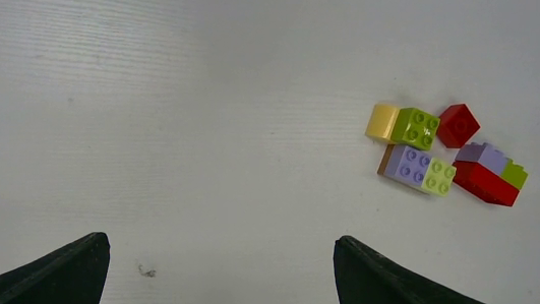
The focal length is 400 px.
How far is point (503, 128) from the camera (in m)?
0.425
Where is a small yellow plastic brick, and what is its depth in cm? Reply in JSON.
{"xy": [384, 114], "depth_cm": 37.6}
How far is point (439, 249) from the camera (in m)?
0.425
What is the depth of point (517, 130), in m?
0.429
